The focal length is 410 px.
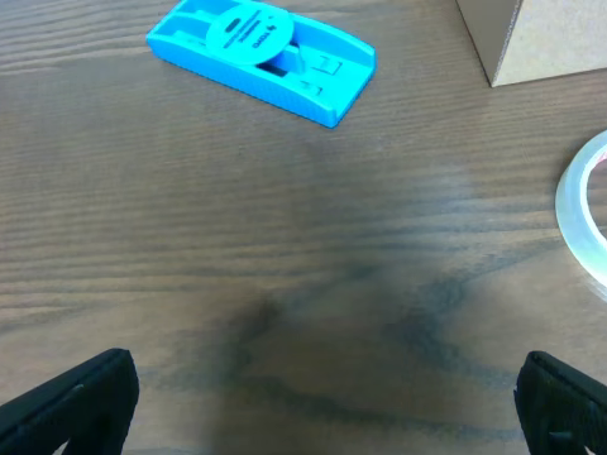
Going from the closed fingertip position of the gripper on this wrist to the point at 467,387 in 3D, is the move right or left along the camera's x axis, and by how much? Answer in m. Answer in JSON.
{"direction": "right", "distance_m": 0.064}

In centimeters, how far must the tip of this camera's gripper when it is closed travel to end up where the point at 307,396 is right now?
8.9

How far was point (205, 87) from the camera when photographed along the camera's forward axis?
10.34 inches

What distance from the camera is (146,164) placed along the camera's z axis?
0.801 feet

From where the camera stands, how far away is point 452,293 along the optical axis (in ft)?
0.602

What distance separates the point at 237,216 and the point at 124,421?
0.134 m

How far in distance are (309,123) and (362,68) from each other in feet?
0.147

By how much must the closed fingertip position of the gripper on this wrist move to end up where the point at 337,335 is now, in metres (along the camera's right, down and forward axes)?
(0.012, 0.015, 0.089)

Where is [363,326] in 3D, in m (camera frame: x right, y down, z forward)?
(0.027, 0.045, 0.184)

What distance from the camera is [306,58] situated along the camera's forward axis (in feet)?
0.805

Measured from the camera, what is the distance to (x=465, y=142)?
216mm

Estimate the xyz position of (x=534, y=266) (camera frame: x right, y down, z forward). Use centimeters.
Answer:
(10.6, 1.8, 18.2)

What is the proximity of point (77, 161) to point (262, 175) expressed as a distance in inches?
4.62

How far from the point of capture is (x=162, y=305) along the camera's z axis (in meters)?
0.204

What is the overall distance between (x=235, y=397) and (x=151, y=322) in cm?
5.6

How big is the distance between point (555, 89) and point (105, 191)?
26.1cm

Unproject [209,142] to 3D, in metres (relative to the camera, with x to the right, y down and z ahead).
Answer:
(-0.055, -0.050, 0.243)

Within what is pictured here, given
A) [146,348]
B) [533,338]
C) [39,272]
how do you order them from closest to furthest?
[533,338] → [146,348] → [39,272]

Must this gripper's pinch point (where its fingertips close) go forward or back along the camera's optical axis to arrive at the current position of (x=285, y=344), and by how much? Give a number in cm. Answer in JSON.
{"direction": "forward", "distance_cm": 9.1}

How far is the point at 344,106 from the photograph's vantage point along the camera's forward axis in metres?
0.228

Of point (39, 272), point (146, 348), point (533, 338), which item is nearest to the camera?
point (533, 338)

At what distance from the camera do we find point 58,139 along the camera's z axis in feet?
0.866

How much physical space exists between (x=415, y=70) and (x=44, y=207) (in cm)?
23.1

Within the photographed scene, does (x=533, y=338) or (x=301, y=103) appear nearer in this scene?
(x=533, y=338)

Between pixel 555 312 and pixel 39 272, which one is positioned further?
pixel 39 272

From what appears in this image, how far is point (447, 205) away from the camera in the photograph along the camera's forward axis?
0.202m
